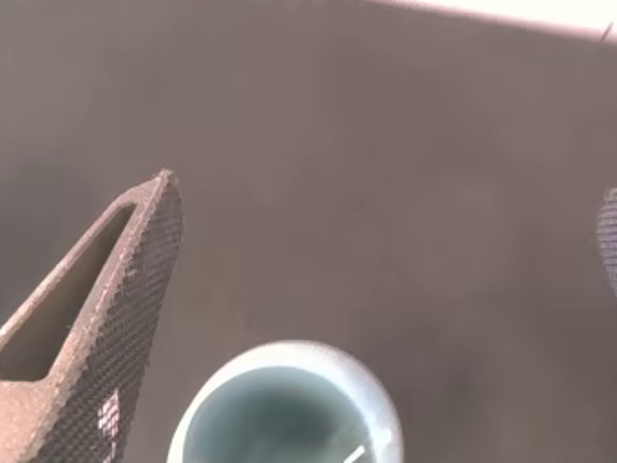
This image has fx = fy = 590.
(1) Range to the surface at [581, 398]? In inches, please. Reply in plain English.
Solution: The surface at [581, 398] sits about 11.6 in away.
(2) Going by depth from the camera, is the surface at [261, 319] the nearer one relative to the surface at [107, 140]?
Solution: yes
(3) Range to the surface at [351, 243]? In inches, please. Reply in plain English.
Solution: Approximately 13.5 in.
